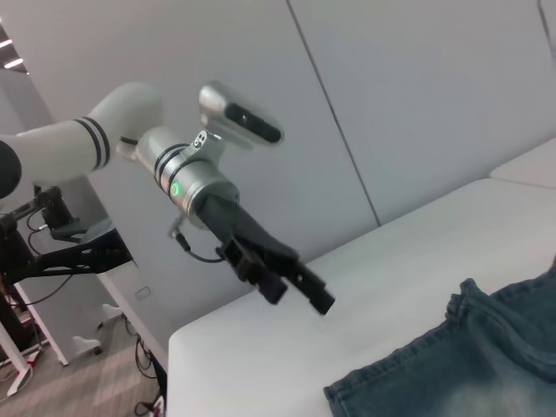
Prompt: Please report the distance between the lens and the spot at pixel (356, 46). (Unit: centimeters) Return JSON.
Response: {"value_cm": 84.9}

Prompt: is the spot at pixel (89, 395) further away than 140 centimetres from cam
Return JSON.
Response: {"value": true}

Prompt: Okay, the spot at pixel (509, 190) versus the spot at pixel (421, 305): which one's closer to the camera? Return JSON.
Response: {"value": "spot at pixel (421, 305)"}

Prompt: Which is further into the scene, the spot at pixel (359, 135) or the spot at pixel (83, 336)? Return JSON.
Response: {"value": "spot at pixel (83, 336)"}

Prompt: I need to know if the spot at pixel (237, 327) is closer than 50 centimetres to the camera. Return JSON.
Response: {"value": false}

